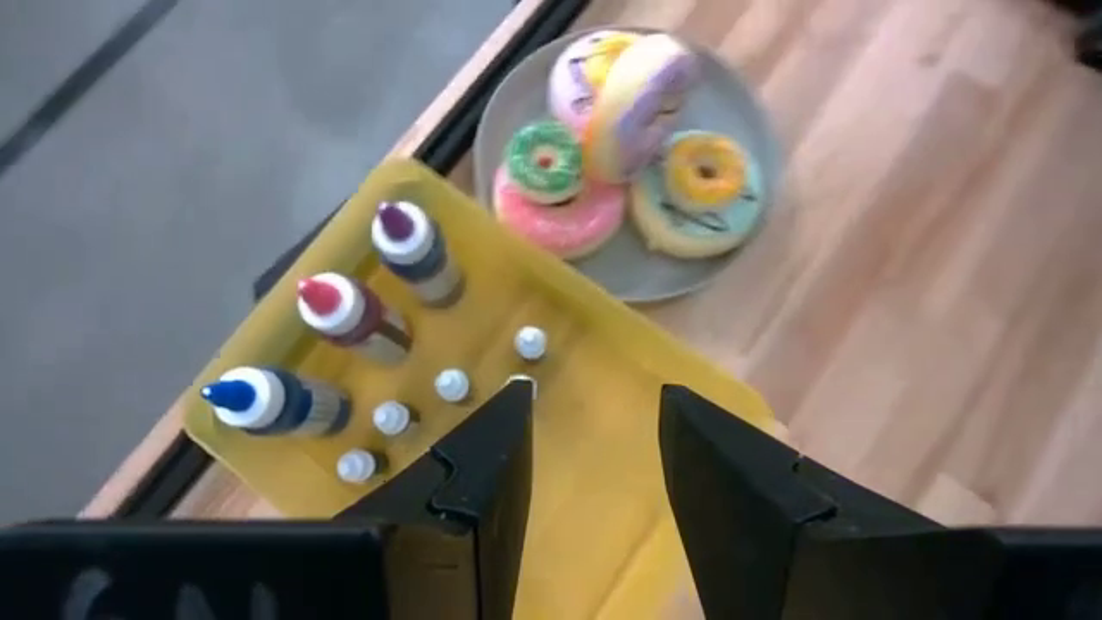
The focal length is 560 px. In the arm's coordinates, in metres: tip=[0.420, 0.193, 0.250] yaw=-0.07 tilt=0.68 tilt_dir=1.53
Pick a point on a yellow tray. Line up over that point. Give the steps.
Yellow tray: at (569, 429)
Going straight down, the gripper lands at: (582, 475)
Offset right in the picture ≈ -0.008 m
Offset up in the picture ≈ 0.027 m
Picture right, in the arm's axes = (cos(yaw), sin(yaw)) = (cos(-0.07), sin(-0.07)) = (0.998, -0.070)
Picture up, in the arm's axes = (-sin(yaw), cos(yaw)) = (0.070, 0.998)
Move = offset right × picture right + offset up × picture up = -0.008 × (0.998, -0.070) + 0.027 × (0.070, 0.998) = (-0.006, 0.028) m
Target = tip + move = (0.420, 0.193) + (-0.006, 0.028) = (0.414, 0.221) m
Length of the move = √((-0.006)² + 0.028²) = 0.029 m
Already lined up (within 0.02 m)? 0.029 ≥ 0.02, so no
